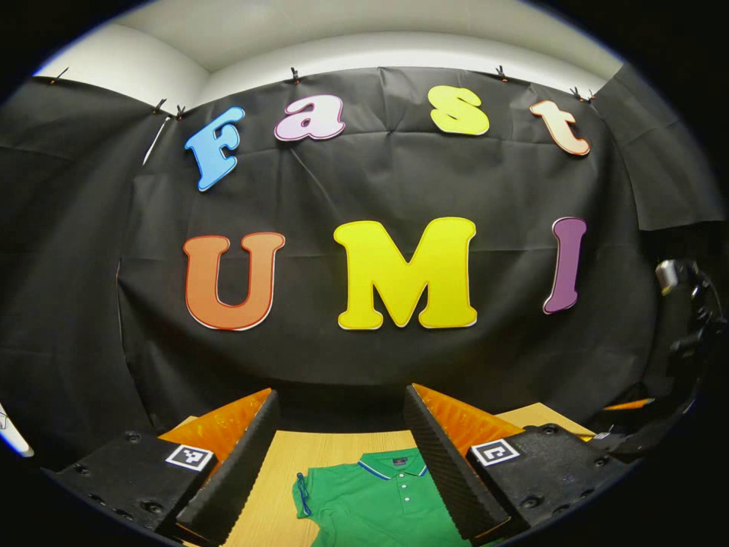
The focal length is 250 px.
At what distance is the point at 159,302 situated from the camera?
48.3cm

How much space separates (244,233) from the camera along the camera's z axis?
568 millimetres

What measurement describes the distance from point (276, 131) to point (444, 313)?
772mm

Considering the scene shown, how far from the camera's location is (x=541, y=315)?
54.2 cm

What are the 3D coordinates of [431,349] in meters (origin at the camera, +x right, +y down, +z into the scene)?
(0.166, 0.208, 0.548)

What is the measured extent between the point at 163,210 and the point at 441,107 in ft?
3.163

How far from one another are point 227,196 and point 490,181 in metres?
0.752

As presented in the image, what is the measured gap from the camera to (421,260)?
0.572m

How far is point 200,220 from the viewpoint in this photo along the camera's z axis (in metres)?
0.562

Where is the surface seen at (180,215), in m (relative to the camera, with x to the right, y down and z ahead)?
(-0.539, -0.201, 0.549)

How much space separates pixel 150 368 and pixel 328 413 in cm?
55.4

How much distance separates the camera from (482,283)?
563 millimetres

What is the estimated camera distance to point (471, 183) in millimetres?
584

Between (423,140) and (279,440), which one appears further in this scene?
(423,140)

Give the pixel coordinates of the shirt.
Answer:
(374, 501)

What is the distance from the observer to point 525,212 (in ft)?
1.860
